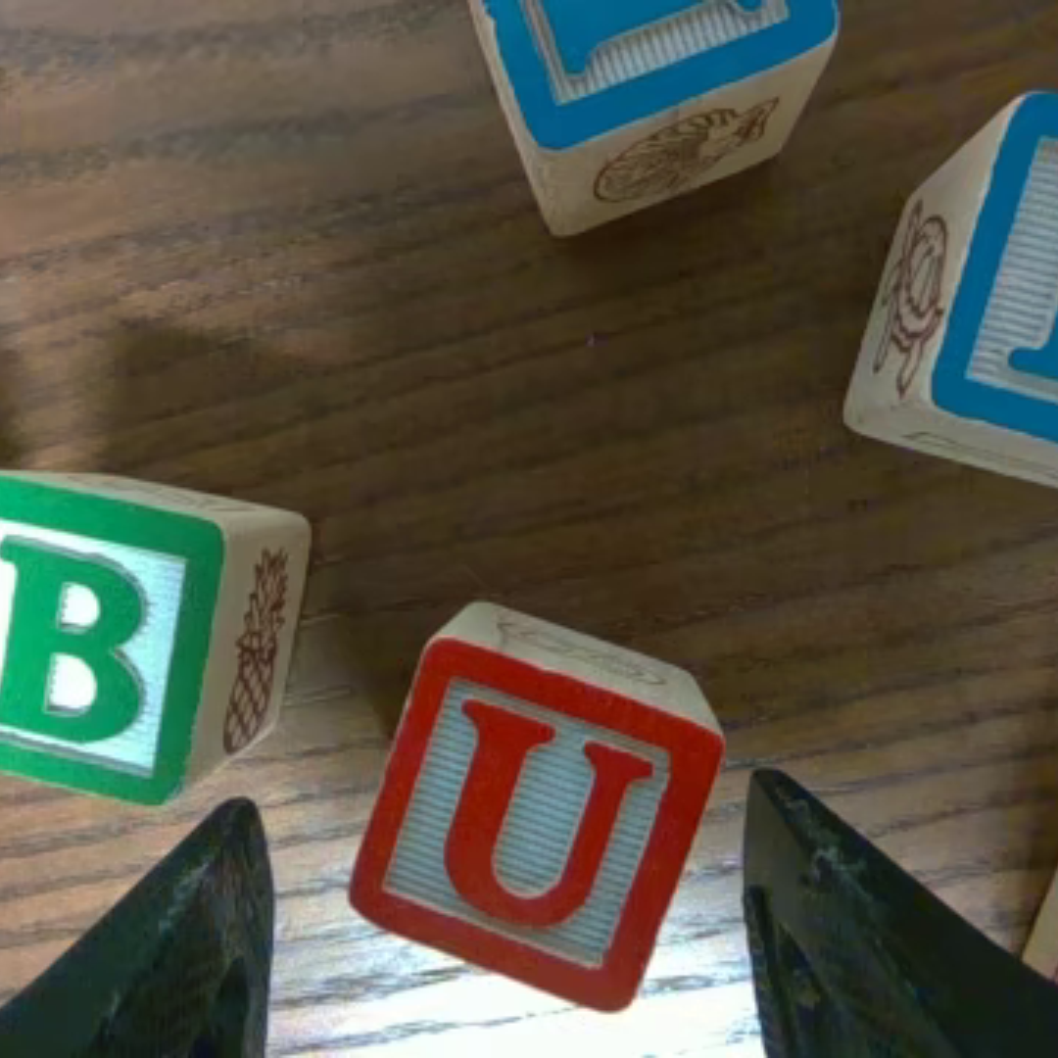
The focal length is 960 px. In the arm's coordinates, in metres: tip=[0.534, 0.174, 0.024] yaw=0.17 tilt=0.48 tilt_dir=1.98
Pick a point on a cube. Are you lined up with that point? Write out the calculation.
Cube: pixel (553, 765)
Where the gripper would land: (479, 874)
Offset right in the image ≈ 0.008 m
Offset up in the image ≈ 0.012 m
Image right, in the arm's axes = (cos(yaw), sin(yaw)) = (cos(0.17), sin(0.17)) = (0.986, 0.169)
Image up, in the arm's axes = (-sin(yaw), cos(yaw)) = (-0.169, 0.986)
Move = offset right × image right + offset up × image up = 0.008 × (0.986, 0.169) + 0.012 × (-0.169, 0.986) = (0.006, 0.013) m
Target = tip + move = (0.534, 0.174) + (0.006, 0.013) = (0.540, 0.187) m
Length of the move = √(0.006² + 0.013²) = 0.014 m
Lined up (within 0.02 m)? 0.014 < 0.02, so yes
